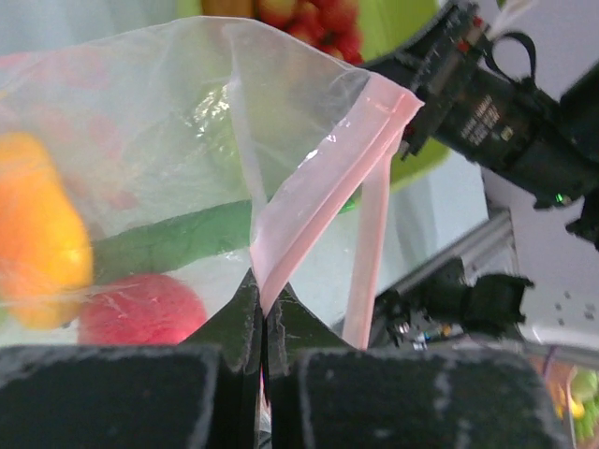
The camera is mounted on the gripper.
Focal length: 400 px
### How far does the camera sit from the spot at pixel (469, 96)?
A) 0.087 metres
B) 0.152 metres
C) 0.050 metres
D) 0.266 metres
D

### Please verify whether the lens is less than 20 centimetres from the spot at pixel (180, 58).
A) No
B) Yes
A

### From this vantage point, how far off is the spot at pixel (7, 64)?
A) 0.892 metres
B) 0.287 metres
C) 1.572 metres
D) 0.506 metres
B

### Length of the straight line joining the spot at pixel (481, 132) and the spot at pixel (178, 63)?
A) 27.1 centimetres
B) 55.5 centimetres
A

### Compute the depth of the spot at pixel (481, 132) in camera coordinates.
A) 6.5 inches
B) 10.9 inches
B

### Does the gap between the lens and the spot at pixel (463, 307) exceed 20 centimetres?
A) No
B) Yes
B

